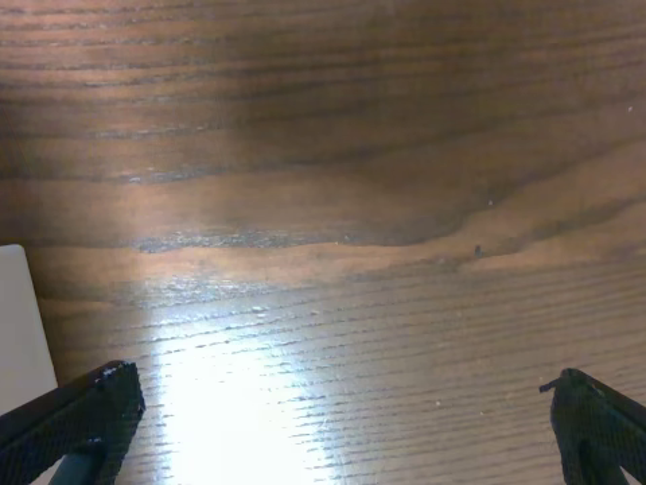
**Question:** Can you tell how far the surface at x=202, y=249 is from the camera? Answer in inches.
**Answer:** 6.8 in

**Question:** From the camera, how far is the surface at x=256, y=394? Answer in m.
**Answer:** 0.179 m

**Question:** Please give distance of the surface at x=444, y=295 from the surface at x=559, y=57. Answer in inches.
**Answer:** 4.2 in

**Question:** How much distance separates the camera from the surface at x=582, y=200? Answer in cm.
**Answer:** 17.7 cm

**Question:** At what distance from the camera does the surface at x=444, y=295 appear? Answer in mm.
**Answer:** 179 mm

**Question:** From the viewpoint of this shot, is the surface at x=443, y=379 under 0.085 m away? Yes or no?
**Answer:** no

